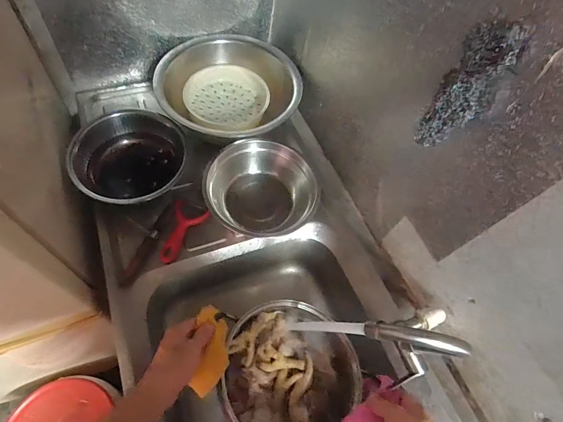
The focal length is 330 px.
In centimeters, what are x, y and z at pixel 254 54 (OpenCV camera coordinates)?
(-6.9, -38.7, 81.6)

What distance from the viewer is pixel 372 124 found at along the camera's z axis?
2.068 feet

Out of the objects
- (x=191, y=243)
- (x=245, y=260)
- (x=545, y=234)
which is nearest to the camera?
(x=545, y=234)

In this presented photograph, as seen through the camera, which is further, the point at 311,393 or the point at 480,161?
the point at 311,393

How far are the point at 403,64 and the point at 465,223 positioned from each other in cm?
25.2

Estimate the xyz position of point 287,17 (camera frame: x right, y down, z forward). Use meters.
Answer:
(0.011, -0.476, 0.822)

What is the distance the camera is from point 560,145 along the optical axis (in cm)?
36.6

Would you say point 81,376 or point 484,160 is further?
point 81,376

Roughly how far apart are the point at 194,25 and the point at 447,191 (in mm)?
688

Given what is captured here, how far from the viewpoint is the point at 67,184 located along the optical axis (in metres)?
0.63

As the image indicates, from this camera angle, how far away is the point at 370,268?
2.310 feet

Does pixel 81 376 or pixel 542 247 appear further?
pixel 81 376

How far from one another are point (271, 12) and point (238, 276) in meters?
0.69

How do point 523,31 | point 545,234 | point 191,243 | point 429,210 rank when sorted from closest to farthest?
point 523,31
point 545,234
point 429,210
point 191,243

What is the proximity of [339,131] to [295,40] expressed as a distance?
0.27 m

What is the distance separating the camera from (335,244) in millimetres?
731

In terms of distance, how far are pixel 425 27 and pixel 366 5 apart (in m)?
0.14

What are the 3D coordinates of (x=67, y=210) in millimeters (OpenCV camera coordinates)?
(-427, 0, 617)

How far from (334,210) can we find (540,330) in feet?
1.29

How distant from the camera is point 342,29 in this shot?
2.103 ft

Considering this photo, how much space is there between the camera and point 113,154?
2.331 feet

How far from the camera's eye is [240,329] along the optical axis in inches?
21.90

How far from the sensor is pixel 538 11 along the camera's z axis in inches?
13.77
